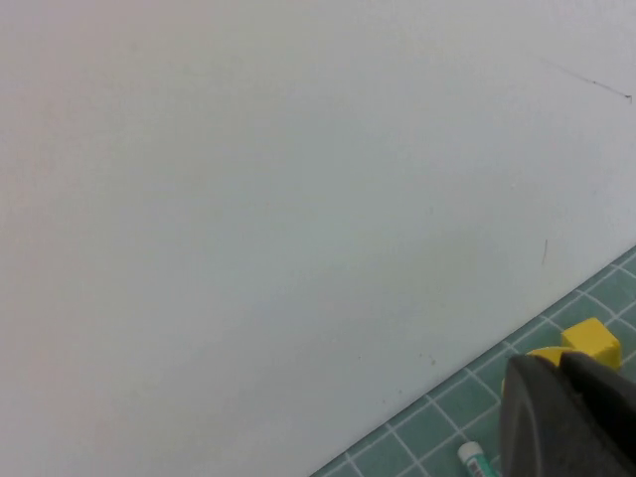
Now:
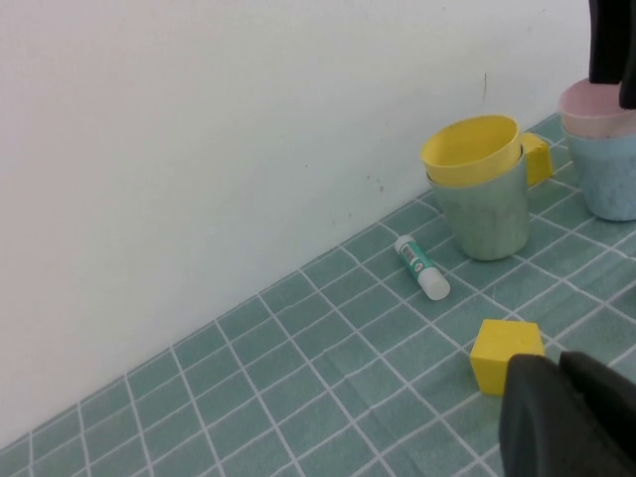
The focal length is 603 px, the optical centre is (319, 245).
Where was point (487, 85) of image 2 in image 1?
[548, 254]
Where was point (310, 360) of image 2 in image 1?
out of view
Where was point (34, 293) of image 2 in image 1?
out of view
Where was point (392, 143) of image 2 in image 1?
[448, 325]
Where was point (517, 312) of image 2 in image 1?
out of view
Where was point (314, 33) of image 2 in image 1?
[378, 245]
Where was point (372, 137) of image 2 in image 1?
[429, 324]
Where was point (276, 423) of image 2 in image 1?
out of view
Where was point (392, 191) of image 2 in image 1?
[445, 366]
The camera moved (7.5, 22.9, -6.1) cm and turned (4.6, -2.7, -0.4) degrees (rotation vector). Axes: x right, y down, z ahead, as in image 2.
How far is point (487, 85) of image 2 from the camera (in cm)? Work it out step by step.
In image 1: (548, 254)
Lens distortion: small
Without the rotation = (548, 254) rotated by (-4.6, 2.7, 0.4) degrees = (582, 305)
Shift in y = 305 − 85 = 220 px
Pixels from centre = 305 − 245 = 60 px
Depth = (focal length × move down − pixels from centre × move ahead) ÷ shift = (603 × 22.9 − 60 × (-6.1)) ÷ 220 = (13808.7 − (-366)) ÷ 220 = 14174.7 ÷ 220 = 64.4 cm
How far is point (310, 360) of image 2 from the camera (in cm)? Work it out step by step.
In image 1: out of view, so can't triangulate
Depth ≈ 51.6 cm
